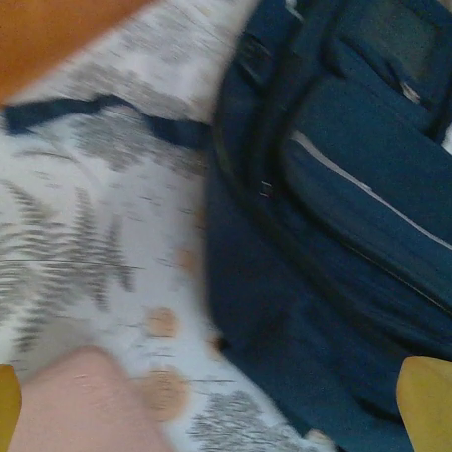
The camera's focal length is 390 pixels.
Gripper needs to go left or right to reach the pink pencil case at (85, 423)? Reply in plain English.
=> In the photo, the pink pencil case is found to the left of the gripper.
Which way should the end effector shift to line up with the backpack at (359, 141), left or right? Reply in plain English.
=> To reach the backpack, the hand has to go right.
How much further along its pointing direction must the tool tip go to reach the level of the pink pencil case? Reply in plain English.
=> Ignoring sideways offset, the pink pencil case is ahead of the fingertips along the tool axis by 0.045 meters.
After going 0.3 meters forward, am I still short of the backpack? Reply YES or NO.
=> NO
